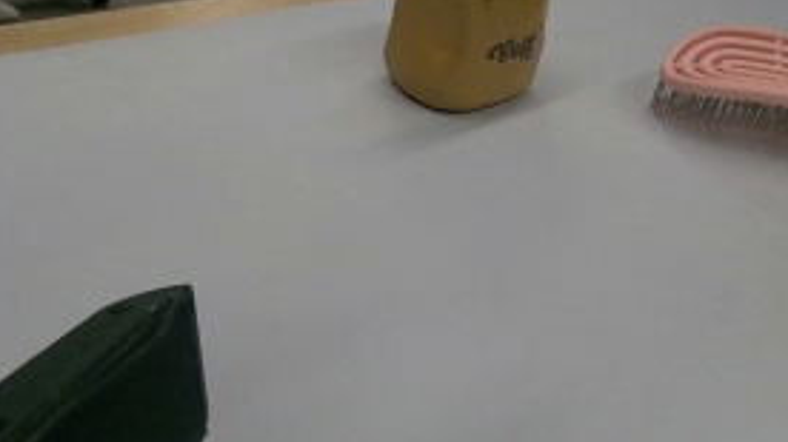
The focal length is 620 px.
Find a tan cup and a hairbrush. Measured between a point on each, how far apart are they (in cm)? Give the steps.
Tan cup: at (469, 18), depth ≈ 29.0 cm
Hairbrush: at (775, 84), depth ≈ 31.8 cm
Offset in the image plane ≈ 16.1 cm
Depth offset = 31.8 - 29.0 = 2.8 cm
Distance = √(offset in the image plane² + depth offset²) = √(16.1² + 2.8²) = 16.3 cm
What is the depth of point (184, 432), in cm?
8.0
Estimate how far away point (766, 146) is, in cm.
33.3
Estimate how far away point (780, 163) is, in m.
0.320
